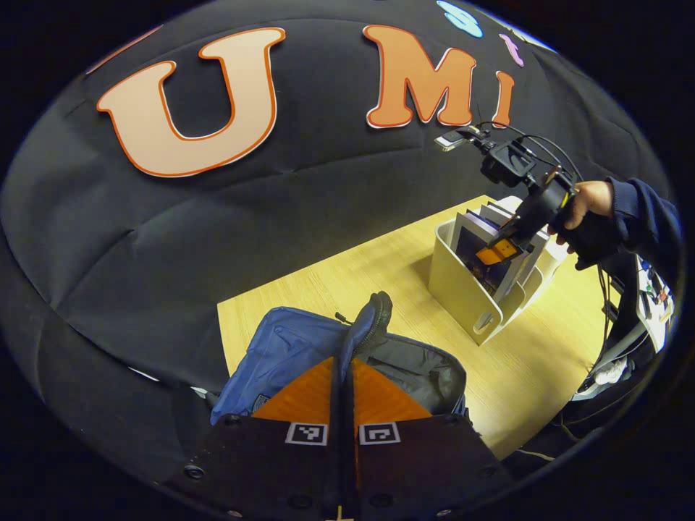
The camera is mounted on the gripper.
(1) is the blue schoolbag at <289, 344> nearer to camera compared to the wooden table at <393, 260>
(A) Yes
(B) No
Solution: (A)
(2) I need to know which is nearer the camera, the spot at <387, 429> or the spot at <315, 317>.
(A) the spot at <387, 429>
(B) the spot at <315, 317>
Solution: (A)
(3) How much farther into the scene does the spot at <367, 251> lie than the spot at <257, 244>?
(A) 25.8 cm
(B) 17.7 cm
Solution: (B)
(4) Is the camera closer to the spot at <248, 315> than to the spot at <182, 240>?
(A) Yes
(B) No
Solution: (B)
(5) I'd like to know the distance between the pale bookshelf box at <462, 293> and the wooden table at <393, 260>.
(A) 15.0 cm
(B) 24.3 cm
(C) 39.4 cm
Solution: (B)
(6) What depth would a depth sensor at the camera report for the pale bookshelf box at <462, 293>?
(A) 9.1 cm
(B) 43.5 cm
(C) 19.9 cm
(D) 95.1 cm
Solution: (B)
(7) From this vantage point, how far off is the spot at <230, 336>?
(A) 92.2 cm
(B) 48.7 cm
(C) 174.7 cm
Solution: (B)
